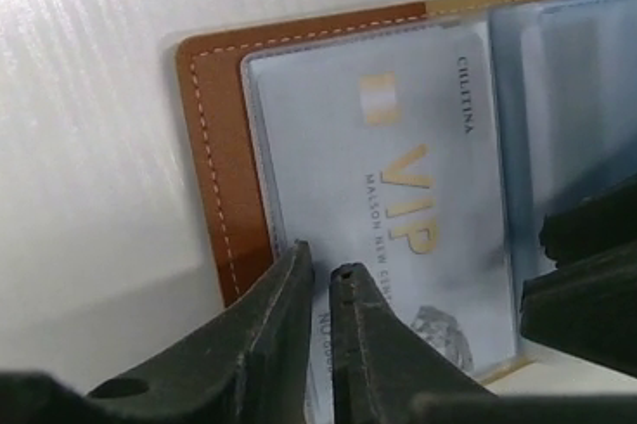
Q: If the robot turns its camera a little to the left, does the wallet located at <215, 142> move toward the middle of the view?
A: yes
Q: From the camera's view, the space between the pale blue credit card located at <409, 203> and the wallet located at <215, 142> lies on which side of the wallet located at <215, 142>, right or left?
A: right
